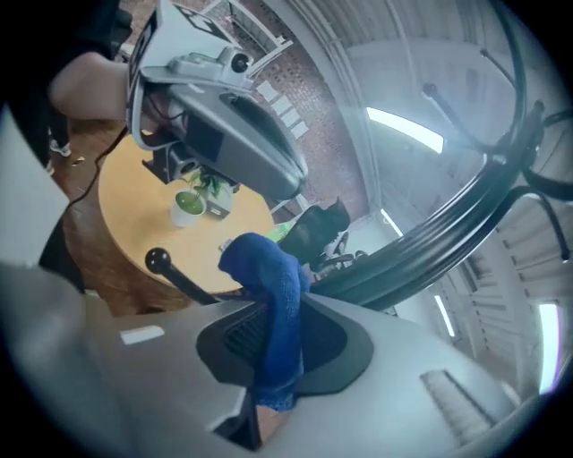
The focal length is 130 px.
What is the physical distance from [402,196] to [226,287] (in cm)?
400.8

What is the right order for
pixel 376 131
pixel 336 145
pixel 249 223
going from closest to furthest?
pixel 249 223 < pixel 376 131 < pixel 336 145

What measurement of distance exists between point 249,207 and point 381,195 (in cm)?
443.5

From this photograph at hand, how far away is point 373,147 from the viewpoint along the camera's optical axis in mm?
2408

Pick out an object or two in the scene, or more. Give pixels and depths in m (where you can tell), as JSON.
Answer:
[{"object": "cloth", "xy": [265, 274], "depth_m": 0.103}, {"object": "pole", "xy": [430, 260]}]

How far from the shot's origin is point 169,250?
334 mm

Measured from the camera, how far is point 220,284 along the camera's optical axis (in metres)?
0.430

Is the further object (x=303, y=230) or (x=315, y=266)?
(x=315, y=266)

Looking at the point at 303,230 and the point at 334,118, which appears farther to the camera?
the point at 334,118

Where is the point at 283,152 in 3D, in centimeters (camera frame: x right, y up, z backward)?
(-0.4, 5.1, -8.6)

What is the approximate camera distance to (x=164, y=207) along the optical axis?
37.6cm

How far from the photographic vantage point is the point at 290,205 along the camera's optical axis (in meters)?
4.033

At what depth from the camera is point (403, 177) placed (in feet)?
8.024

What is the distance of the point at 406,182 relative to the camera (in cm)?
244.4

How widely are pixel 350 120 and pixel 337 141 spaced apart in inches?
21.74

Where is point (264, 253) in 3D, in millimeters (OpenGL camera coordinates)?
(-20, -22, -107)

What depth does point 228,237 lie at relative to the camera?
59.5 cm

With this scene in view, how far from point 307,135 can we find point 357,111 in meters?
1.094
